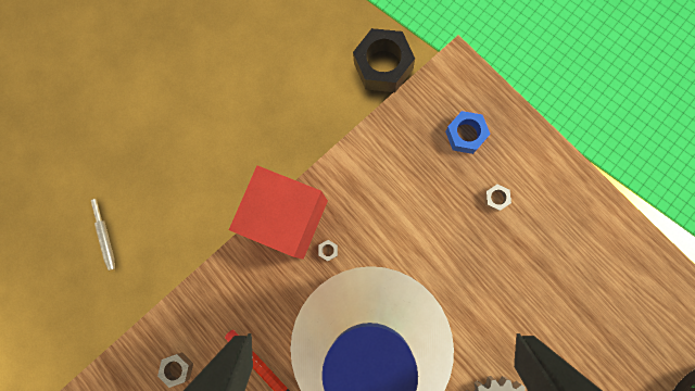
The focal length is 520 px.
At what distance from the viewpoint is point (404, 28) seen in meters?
0.391

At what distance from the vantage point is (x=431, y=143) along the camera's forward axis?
375mm

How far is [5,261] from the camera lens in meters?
0.380

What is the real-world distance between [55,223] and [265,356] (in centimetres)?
18.4

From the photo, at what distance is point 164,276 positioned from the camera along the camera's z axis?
0.372m

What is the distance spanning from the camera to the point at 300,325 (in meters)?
0.218

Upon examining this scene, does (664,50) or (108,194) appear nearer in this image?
(108,194)

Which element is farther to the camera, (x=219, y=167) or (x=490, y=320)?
(x=219, y=167)

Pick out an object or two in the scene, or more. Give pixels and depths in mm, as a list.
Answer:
- nut (321, 248): 361 mm
- bottle (371, 343): 162 mm
- plug (103, 237): 372 mm
- block (279, 212): 328 mm

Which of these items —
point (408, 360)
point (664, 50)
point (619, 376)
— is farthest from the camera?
point (664, 50)

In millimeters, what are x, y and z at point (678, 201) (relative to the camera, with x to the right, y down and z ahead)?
(808, 15, 1266)

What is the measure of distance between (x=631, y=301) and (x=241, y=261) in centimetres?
27.0

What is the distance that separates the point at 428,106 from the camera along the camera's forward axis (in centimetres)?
38.0

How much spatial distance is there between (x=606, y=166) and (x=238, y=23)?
1151 millimetres

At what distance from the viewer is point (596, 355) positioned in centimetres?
34.7

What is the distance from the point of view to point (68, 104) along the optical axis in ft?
1.299

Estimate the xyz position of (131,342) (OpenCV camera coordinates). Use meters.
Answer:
(-0.152, 0.104, 0.365)

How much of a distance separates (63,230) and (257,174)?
16.4 centimetres
